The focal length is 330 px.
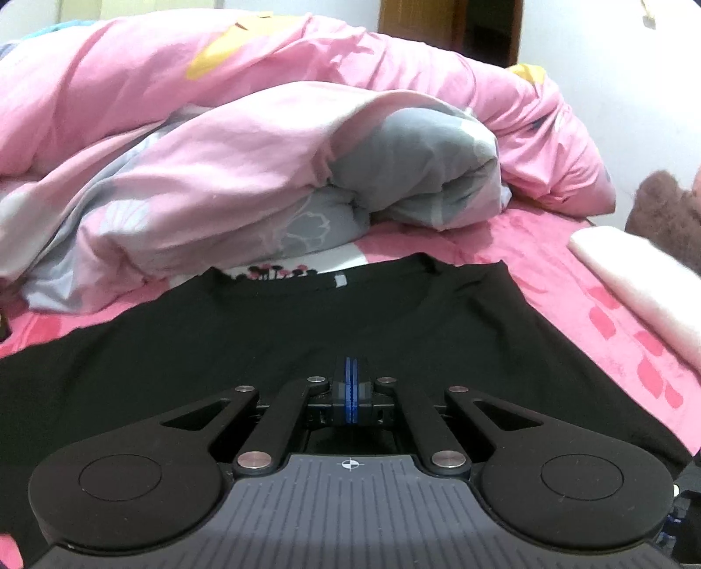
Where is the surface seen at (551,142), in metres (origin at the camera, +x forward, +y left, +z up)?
(0.434, -0.337, 0.243)

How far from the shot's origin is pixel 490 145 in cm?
25.1

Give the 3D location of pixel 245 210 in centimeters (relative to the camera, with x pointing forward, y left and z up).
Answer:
(23.4, 8.0, 5.8)

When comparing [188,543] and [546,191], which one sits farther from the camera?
[546,191]

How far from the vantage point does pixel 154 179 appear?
7.94 inches

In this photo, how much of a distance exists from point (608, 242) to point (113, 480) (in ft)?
1.661

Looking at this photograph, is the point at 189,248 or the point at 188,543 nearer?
the point at 188,543

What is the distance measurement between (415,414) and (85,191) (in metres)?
0.290

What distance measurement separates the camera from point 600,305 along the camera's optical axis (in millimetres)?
292

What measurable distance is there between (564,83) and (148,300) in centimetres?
173.8

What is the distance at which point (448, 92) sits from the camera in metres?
0.343

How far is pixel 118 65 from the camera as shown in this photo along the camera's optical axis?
0.169 metres

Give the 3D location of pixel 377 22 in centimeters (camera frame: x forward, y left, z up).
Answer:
(156.1, -16.3, 167.4)

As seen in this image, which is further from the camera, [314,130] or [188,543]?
[314,130]

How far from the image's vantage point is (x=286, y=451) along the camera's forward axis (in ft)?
0.210

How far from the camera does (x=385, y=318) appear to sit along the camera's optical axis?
0.241 meters

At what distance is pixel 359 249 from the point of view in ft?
1.055

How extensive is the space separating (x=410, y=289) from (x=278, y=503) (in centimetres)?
23.7

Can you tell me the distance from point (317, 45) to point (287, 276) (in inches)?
9.06

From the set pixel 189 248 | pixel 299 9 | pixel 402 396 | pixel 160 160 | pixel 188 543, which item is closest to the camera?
pixel 188 543

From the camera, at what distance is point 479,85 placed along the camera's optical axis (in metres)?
0.358

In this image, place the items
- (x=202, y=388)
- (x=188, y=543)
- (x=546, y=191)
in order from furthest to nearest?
(x=546, y=191), (x=202, y=388), (x=188, y=543)

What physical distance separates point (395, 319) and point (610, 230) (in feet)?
1.272
